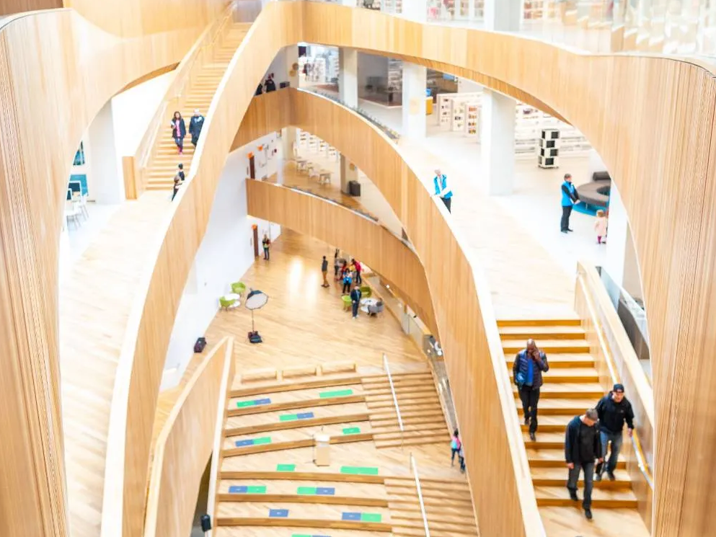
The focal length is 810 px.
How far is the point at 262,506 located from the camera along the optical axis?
17.3m

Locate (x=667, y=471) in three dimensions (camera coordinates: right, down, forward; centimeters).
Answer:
(197, 129, 535)

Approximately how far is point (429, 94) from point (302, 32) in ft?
45.0

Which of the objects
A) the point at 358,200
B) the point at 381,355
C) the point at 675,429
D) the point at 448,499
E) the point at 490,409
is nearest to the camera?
the point at 675,429

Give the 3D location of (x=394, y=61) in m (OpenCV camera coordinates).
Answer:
(1.84, -10.49, 40.57)

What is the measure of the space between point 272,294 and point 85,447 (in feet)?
57.3

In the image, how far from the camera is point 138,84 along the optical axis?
19972 mm

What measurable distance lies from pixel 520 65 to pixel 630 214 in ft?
17.9

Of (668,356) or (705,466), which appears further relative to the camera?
(668,356)

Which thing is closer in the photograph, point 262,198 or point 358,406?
point 358,406

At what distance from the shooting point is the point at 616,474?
406 inches

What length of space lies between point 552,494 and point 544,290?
4.13 metres

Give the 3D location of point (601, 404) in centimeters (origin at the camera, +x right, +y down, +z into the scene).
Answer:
(264, 147, 904)

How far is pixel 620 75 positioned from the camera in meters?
8.73

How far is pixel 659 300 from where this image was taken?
675 centimetres

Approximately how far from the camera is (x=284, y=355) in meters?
21.6

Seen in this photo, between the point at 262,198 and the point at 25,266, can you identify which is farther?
the point at 262,198

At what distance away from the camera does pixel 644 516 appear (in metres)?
9.57

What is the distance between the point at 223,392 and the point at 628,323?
10453 mm

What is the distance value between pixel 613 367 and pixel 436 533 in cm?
656

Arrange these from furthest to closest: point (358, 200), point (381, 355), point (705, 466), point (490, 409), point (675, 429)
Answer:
point (358, 200) → point (381, 355) → point (490, 409) → point (675, 429) → point (705, 466)

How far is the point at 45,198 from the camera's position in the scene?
5.99 metres

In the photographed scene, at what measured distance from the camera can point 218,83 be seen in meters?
17.3
